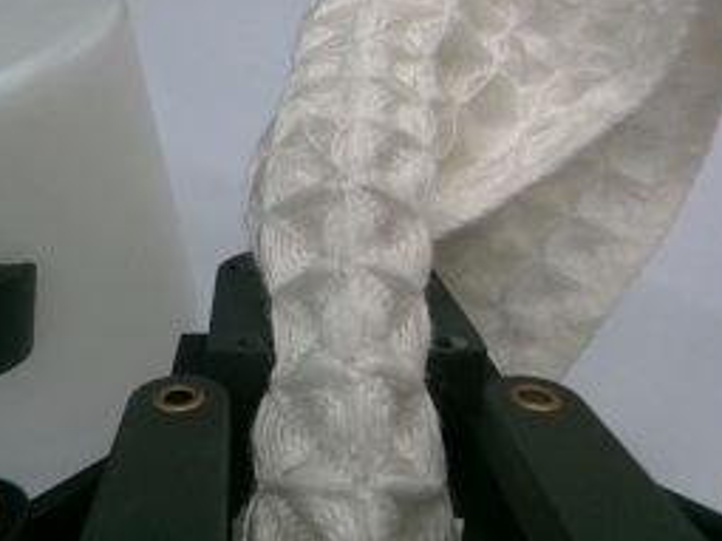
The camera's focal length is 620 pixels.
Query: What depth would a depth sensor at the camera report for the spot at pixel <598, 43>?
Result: 11.1 cm
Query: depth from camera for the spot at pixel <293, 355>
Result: 7.4 cm
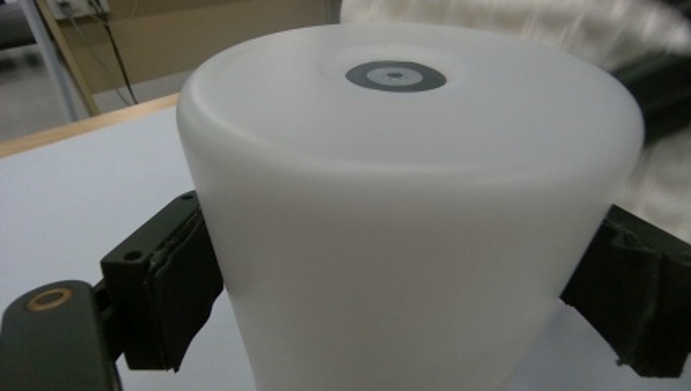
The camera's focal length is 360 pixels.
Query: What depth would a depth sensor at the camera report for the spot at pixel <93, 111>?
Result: 138.3 cm
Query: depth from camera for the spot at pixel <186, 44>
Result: 145.9 cm
